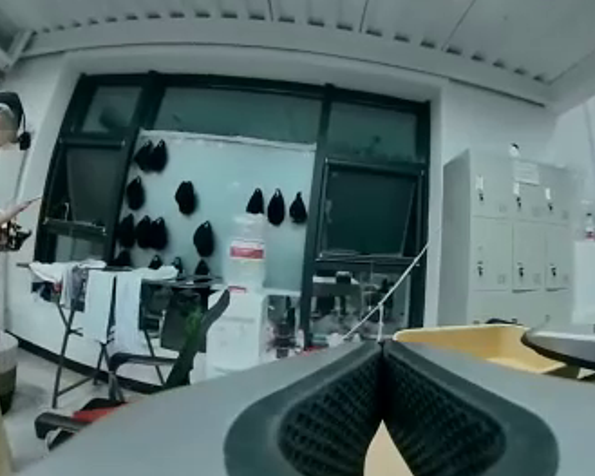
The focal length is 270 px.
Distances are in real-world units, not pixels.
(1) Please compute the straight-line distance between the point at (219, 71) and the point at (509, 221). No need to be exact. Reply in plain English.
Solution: Around 3.3 metres.
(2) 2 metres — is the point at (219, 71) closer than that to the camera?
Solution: No.
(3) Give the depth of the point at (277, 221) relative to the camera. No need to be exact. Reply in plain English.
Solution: 2.7 metres.
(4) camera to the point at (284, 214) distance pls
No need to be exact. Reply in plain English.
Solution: Approximately 2.7 metres.
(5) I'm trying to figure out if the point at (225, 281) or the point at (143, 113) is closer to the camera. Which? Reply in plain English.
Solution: The point at (225, 281) is the nearer one.
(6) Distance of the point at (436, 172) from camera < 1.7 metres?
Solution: No.
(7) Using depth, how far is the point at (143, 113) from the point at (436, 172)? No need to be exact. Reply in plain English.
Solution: About 3.3 metres apart.
